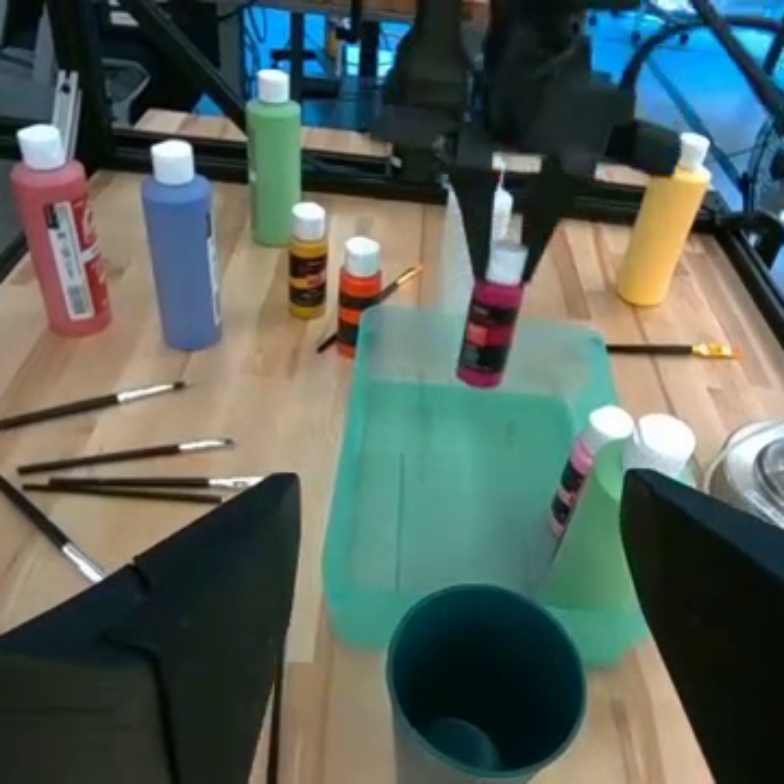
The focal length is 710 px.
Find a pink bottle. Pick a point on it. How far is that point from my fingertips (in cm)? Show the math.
Where the fingertips would meet: at (477, 507), depth ≈ 10.9 cm
Pink bottle: at (49, 175), depth ≈ 49.2 cm
Ahead = object depth - fingertip depth = 49.2 - 10.9 = 38.3 cm
Right of the fingertips ≈ -26.4 cm
Down from the fingertips ≈ -16.8 cm
Distance = sqrt(ahead^2 + right^2 + down^2) = sqrt(38.3^2 + (-26.4)^2 + (-16.8)^2) = 49.5 cm
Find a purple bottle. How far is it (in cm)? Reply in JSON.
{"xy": [175, 188], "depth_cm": 49.2}
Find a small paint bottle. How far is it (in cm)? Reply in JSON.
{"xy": [497, 292], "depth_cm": 44.2}
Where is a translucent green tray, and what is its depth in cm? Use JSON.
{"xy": [454, 449], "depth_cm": 52.8}
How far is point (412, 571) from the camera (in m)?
0.443
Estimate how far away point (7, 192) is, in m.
2.455
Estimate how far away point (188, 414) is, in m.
0.522
